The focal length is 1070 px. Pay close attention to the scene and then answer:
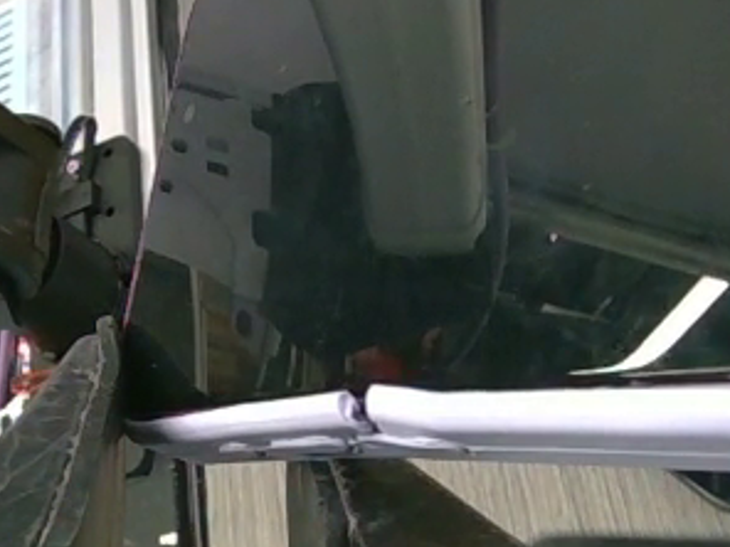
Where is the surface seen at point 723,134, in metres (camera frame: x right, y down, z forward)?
(0.024, -0.010, 0.076)

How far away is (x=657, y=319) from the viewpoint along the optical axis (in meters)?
0.075

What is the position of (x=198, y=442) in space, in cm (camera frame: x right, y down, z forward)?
(-1.9, 1.9, 11.9)

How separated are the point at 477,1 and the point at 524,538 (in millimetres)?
49

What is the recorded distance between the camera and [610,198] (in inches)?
3.21

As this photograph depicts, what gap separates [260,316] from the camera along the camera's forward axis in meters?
0.111

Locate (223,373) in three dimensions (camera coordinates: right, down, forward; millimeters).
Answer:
(-16, 11, 114)

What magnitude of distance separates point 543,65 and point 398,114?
0.017 meters

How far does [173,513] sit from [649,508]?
21.2 centimetres

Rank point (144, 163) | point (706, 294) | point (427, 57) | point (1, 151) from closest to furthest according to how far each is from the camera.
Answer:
point (706, 294)
point (427, 57)
point (1, 151)
point (144, 163)

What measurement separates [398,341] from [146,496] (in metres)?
0.436

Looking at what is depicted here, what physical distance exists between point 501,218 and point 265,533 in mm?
407

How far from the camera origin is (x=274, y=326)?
0.108 m

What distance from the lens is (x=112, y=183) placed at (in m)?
0.583

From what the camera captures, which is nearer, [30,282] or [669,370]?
[669,370]

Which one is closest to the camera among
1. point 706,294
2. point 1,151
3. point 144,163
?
point 706,294

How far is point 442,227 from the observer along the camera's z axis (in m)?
0.093

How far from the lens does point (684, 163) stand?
0.078 meters

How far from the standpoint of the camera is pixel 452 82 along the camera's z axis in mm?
99

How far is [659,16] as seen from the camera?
0.276 feet

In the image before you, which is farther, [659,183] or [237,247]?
[237,247]

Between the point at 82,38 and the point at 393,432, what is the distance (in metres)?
0.613

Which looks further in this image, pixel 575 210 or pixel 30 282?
pixel 30 282
